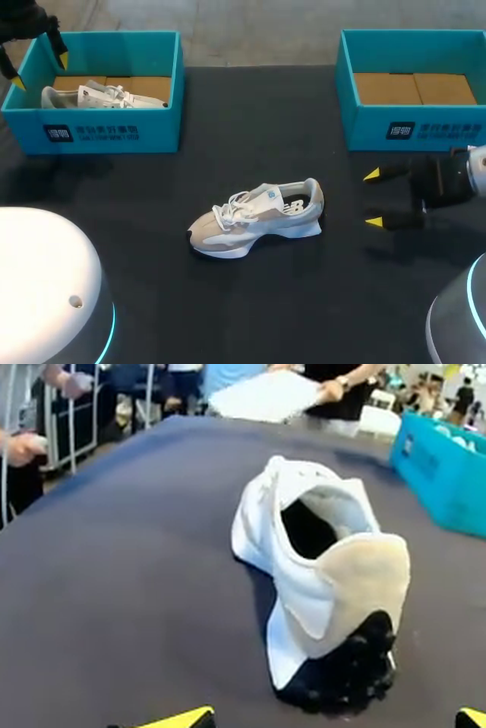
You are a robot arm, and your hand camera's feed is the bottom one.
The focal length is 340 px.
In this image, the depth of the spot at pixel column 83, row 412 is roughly 108.9 inches.
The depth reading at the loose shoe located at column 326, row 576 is 6.9 inches.
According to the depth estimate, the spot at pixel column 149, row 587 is 12.1 inches from the camera.
